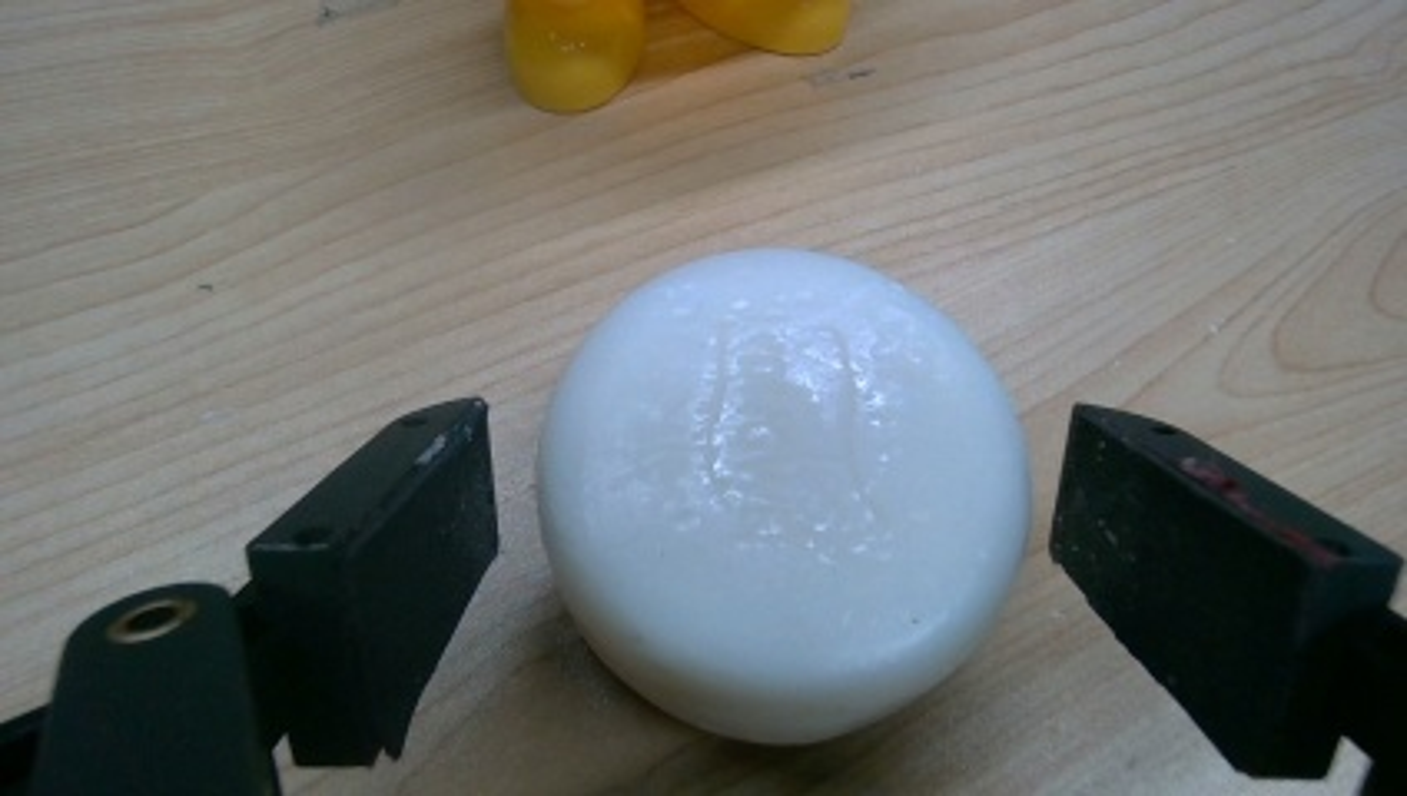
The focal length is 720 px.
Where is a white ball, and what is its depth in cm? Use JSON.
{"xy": [788, 489], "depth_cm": 8.7}
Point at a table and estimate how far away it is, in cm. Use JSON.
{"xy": [250, 250], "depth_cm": 14.6}
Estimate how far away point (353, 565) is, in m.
0.062
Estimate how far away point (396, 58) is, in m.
0.177
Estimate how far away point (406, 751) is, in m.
0.104
